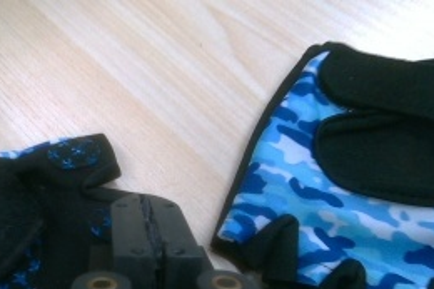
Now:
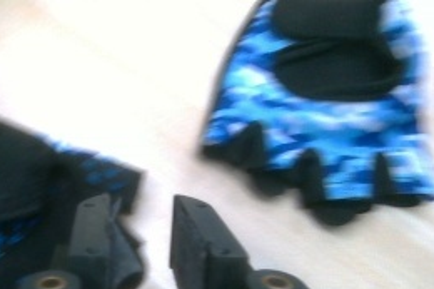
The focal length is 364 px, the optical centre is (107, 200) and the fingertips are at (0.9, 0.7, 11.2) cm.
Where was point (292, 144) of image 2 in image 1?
[331, 252]
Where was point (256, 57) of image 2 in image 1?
[296, 126]
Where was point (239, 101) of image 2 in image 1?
[269, 184]
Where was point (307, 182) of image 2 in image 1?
out of view
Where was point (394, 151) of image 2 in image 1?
out of view
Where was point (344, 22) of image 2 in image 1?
[416, 95]
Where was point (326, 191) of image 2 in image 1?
out of view
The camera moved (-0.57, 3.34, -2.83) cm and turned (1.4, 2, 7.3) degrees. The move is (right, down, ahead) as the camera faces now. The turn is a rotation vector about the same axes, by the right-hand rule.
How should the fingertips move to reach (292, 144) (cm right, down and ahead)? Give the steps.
In image 1: (331, 252)
Lens distortion: small
Corrected for the turn = (331, 252) rotated by (-1.4, -2, -7.3) degrees = (320, 232)
Shift in y = 232 − 144 = 88 px
Pixels from centre = 232 − 200 = 32 px
Depth = (focal length × move down − pixels from centre × move ahead) ÷ shift = (364 × 3.34 − 32 × (-2.83)) ÷ 88 = (1215.76 − (-90.56)) ÷ 88 = 1306.32 ÷ 88 = 14.8 cm
Right of the camera = (x − centre x) × depth ÷ focal length = (292 − 107) × 14.8 ÷ 364 = 7.5 cm
Down from the camera = (y − centre y) × depth ÷ focal length = (144 − 200) × 14.8 ÷ 364 = -2.3 cm
From the fingertips = (right, down, depth) − fingertips = (7.5, -2.3, 14.8) − (0.9, 0.7, 11.2) = (6.6, -3.0, 3.6) cm
Would the fingertips close on that exact spot? no
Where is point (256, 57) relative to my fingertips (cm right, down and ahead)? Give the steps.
In image 1: (296, 126)
Lens distortion: small
Corrected for the turn = (296, 126) rotated by (-1.4, -2, -7.3) degrees = (269, 114)
Shift in y = 114 − 57 = 57 px
Pixels from centre = 114 − 200 = -86 px
Depth = (focal length × move down − pixels from centre × move ahead) ÷ shift = (364 × 3.34 − (-86) × (-2.83)) ÷ 57 = (1215.76 − 243.38) ÷ 57 = 972.38 ÷ 57 = 17.1 cm
Right of the camera = (x − centre x) × depth ÷ focal length = (256 − 107) × 17.1 ÷ 364 = 7.0 cm
Down from the camera = (y − centre y) × depth ÷ focal length = (57 − 200) × 17.1 ÷ 364 = -6.7 cm
From the fingertips = (right, down, depth) − fingertips = (7.0, -6.7, 17.1) − (0.9, 0.7, 11.2) = (6.1, -7.4, 5.9) cm
Would the fingertips close on that exact spot? no
